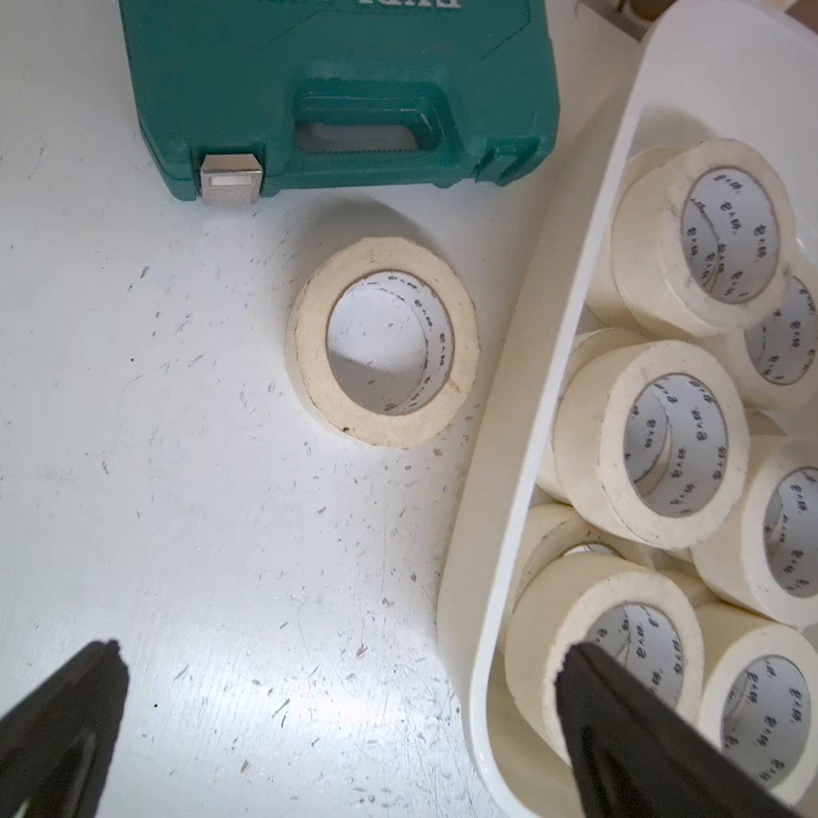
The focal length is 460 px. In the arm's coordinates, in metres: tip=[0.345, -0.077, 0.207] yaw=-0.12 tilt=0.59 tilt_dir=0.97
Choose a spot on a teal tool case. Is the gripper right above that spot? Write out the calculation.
Teal tool case: at (252, 75)
Where the gripper would land: (250, 511)
Offset right in the picture ≈ -0.005 m
Offset up in the picture ≈ 0.212 m
Picture right, in the arm's axes = (cos(yaw), sin(yaw)) = (cos(-0.12), sin(-0.12)) = (0.993, -0.120)
Picture up, in the arm's axes = (-sin(yaw), cos(yaw)) = (0.120, 0.993)
Move = offset right × picture right + offset up × picture up = -0.005 × (0.993, -0.120) + 0.212 × (0.120, 0.993) = (0.020, 0.211) m
Goal = tip + move = (0.345, -0.077) + (0.020, 0.211) = (0.365, 0.134) m
Length of the move = √(0.020² + 0.211²) = 0.212 m
Lined up (within 0.02 m)? 0.212 ≥ 0.02, so no
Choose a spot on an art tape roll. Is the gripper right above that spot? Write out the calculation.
Art tape roll: at (789, 512)
Where the gripper would land: (250, 511)
Offset right in the picture ≈ 0.390 m
Offset up in the picture ≈ -0.014 m
Picture right, in the arm's axes = (cos(yaw), sin(yaw)) = (cos(-0.12), sin(-0.12)) = (0.993, -0.120)
Picture up, in the arm's axes = (-sin(yaw), cos(yaw)) = (0.120, 0.993)
Move = offset right × picture right + offset up × picture up = 0.390 × (0.993, -0.120) + (-0.014) × (0.120, 0.993) = (0.386, -0.061) m
Goal = tip + move = (0.345, -0.077) + (0.386, -0.061) = (0.731, -0.138) m
Length of the move = √(0.386² + (-0.061)²) = 0.391 m
Lined up (within 0.02 m)? 0.391 ≥ 0.02, so no
